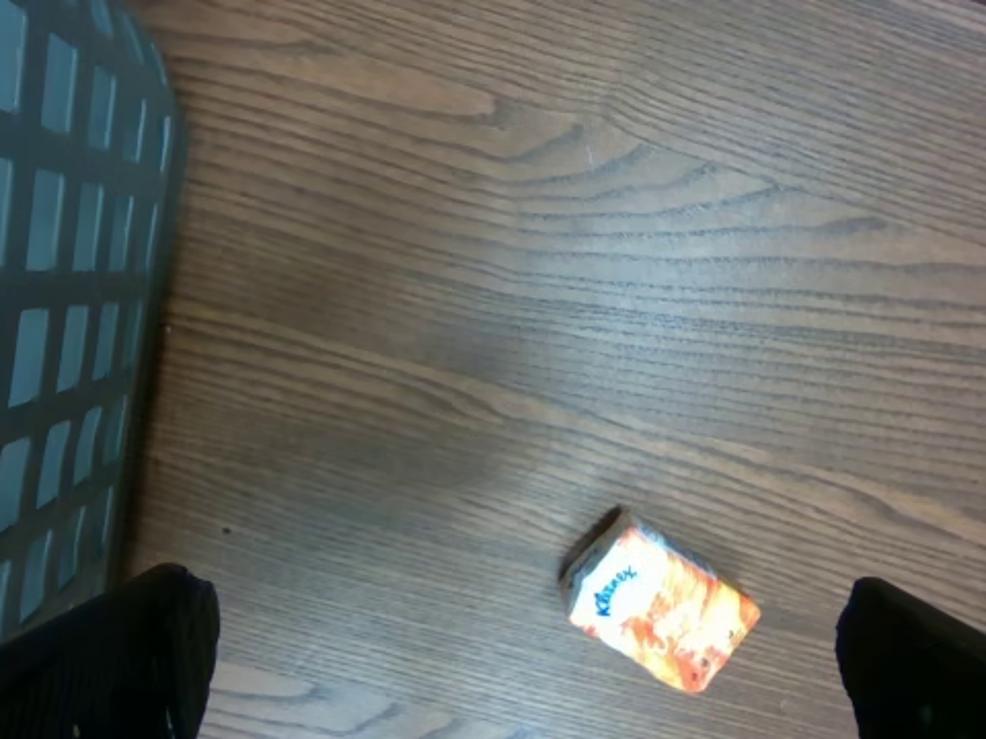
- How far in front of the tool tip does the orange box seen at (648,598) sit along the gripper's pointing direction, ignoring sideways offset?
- 14.9 centimetres
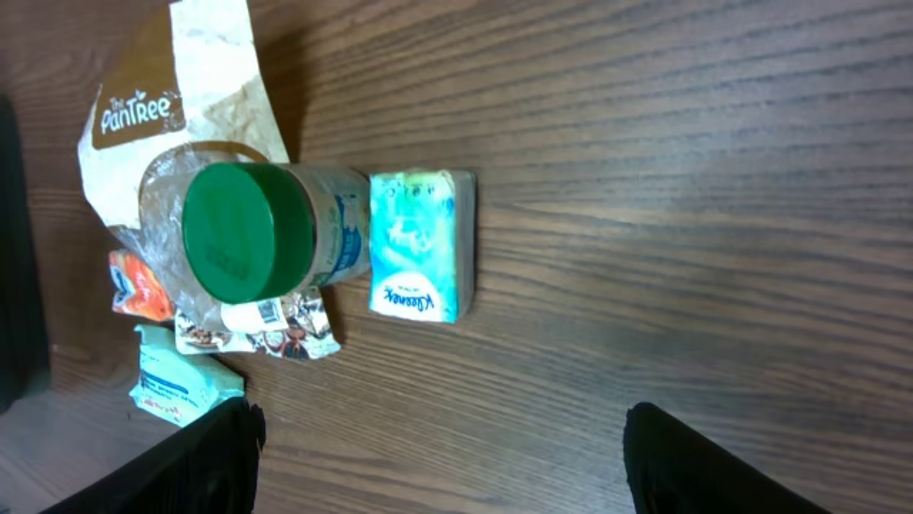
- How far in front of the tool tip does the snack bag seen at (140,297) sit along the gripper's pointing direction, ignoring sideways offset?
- 24.0 centimetres
